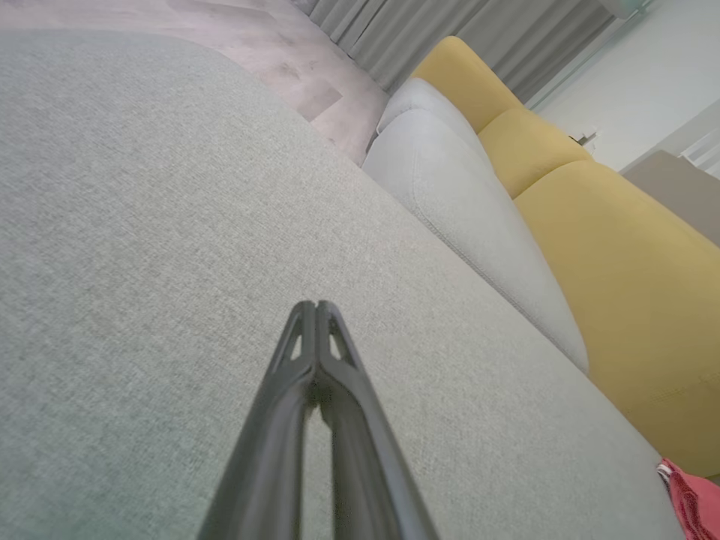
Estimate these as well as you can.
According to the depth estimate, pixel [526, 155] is 184 cm from the camera.
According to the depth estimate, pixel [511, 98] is 266 cm from the camera.
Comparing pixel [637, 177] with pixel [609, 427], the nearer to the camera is pixel [609, 427].
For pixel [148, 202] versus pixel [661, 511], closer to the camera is pixel [148, 202].
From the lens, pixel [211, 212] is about 20 cm away.
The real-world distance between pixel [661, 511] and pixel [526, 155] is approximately 171 cm.
